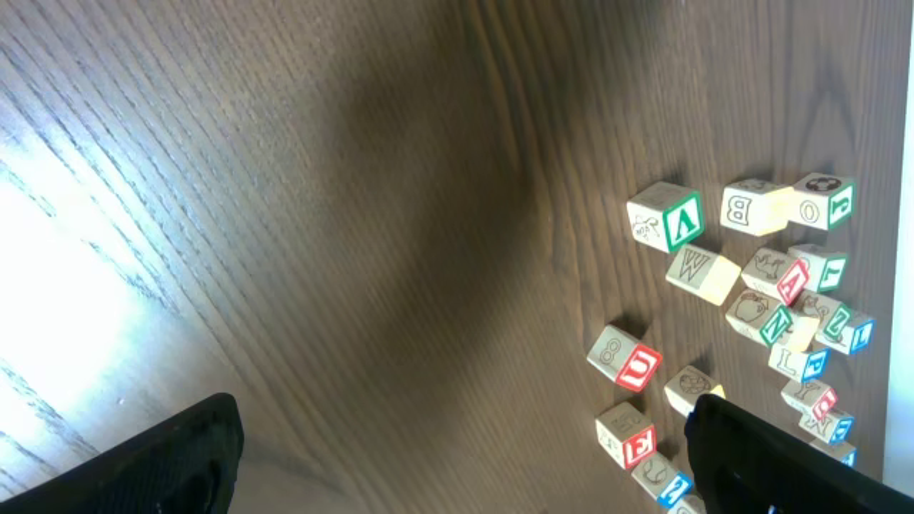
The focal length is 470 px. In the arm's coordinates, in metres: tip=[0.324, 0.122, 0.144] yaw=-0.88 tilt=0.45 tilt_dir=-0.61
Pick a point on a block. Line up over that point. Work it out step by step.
Block: pixel (664, 207)
Going straight down, the gripper lands at: (325, 230)
Error right in the picture ≈ 0.192 m
Error up in the picture ≈ 0.000 m
Picture right, in the arm's axes = (cos(yaw), sin(yaw)) = (cos(-0.88), sin(-0.88)) = (0.637, -0.771)
Picture up, in the arm's axes = (-sin(yaw), cos(yaw)) = (0.771, 0.637)
Move = error right × picture right + error up × picture up = 0.192 × (0.637, -0.771) + 0.000 × (0.771, 0.637) = (0.122, -0.148) m
Target = tip + move = (0.324, 0.122) + (0.122, -0.148) = (0.446, -0.026) m
Distance to move = √(0.122² + (-0.148)²) = 0.192 m
Already lined up (within 0.02 m)? 0.192 ≥ 0.02, so no
